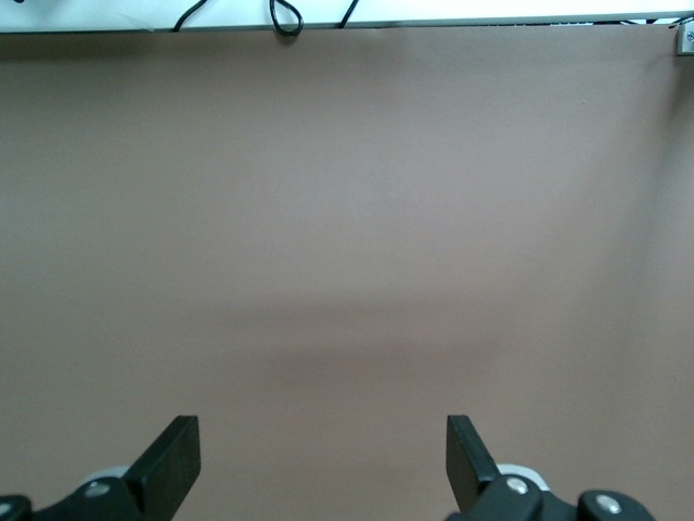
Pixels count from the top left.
Q: What depth does the camera see pixel (x=467, y=176) at, in inches? Number only.
A: 23.2
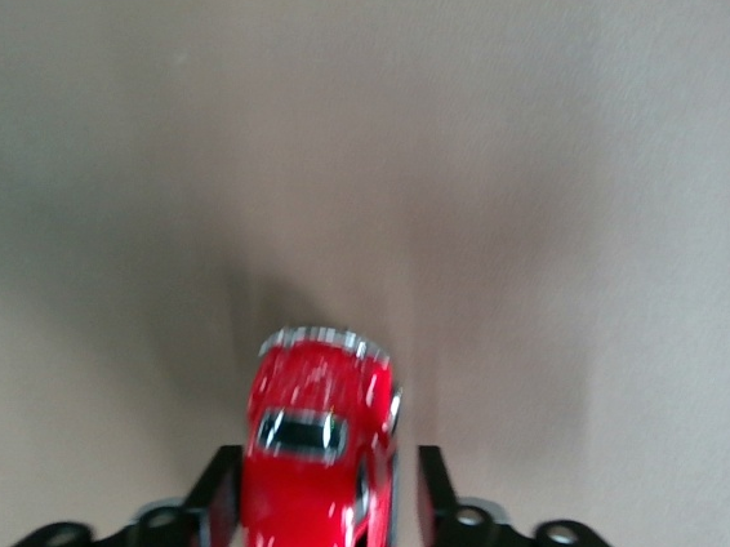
Q: What depth does the camera see pixel (x=604, y=25) at, in inches? Number only.
A: 4.9
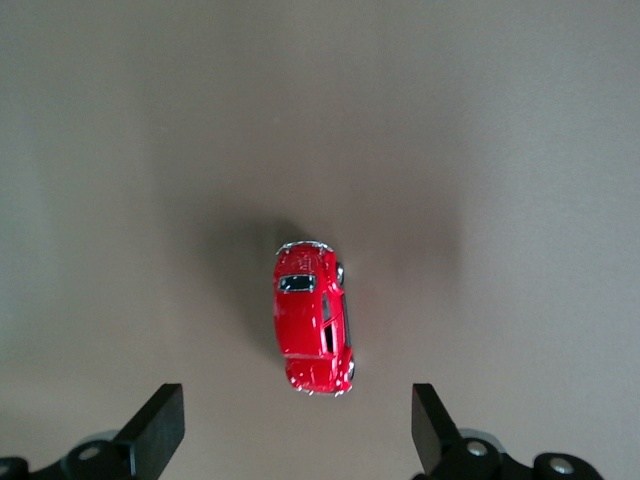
Q: What depth does the camera see pixel (x=567, y=260) at, in inches? Number only.
A: 8.7
